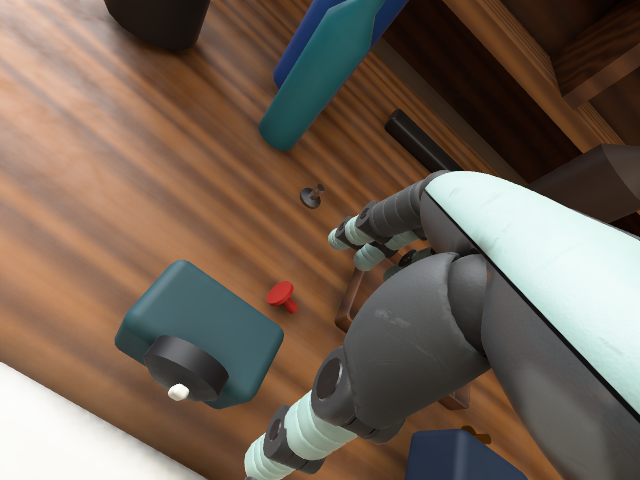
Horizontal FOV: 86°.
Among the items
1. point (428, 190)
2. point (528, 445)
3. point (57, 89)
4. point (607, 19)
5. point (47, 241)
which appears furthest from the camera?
point (607, 19)

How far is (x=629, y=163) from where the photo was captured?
0.42 meters

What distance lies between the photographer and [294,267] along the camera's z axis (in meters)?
0.36

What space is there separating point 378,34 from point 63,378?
0.45 m

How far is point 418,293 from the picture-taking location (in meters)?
0.08

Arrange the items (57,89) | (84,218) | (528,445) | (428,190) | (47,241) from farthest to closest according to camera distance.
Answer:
(528,445)
(57,89)
(84,218)
(47,241)
(428,190)

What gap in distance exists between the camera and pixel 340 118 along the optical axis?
542 mm

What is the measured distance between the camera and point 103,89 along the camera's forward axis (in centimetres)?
33.2

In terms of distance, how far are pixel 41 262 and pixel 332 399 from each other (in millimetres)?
252

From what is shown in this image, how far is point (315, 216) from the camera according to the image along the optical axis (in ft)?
1.36

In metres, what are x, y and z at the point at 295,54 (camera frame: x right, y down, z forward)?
(-0.031, -0.234, 0.434)

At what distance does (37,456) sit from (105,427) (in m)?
0.03

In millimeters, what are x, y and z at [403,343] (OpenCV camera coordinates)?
(19, 23, 76)

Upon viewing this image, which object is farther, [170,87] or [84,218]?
[170,87]

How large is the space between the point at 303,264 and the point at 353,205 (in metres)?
0.13

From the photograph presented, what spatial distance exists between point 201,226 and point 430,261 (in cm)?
28.1

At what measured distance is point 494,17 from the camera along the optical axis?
0.55 metres

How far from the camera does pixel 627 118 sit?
2.408ft

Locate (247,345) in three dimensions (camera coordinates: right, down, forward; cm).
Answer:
(-4.3, 6.3, 20.5)

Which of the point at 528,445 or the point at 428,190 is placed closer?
the point at 428,190

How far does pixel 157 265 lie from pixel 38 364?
0.325 feet

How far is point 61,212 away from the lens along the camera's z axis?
0.26 meters

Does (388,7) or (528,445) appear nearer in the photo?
(388,7)
